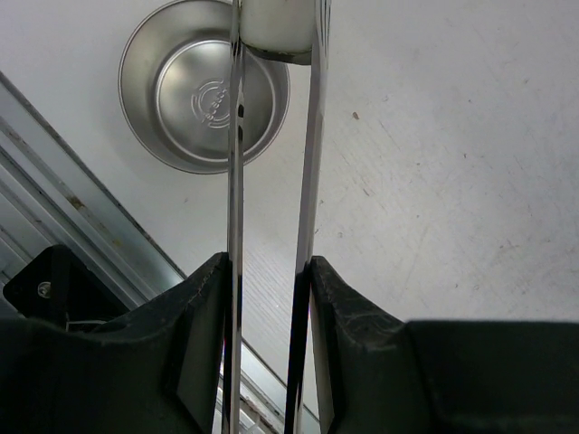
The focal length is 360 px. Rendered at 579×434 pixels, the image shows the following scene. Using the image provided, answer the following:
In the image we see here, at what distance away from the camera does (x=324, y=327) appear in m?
0.09

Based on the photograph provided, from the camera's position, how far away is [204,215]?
31.7 cm

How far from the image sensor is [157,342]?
6.3 cm

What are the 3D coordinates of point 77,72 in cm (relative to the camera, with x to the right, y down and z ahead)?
(-17.1, -12.3, 29.2)

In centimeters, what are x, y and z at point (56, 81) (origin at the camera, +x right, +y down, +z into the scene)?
(-18.8, -11.6, 29.2)

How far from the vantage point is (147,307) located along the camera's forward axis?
87 millimetres

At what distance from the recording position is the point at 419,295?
0.34 m

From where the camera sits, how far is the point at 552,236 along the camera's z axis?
13.15 inches

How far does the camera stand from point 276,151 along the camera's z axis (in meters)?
0.31

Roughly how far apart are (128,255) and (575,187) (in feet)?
1.38

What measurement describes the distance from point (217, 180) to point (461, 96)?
226 millimetres

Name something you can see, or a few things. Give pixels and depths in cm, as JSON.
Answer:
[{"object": "empty tin", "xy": [181, 100], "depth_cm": 29.5}]

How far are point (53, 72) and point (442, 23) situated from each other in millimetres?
328

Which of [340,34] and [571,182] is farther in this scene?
[571,182]

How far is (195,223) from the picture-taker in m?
0.32

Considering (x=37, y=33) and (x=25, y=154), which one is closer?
(x=37, y=33)

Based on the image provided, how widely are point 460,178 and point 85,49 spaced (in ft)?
1.12
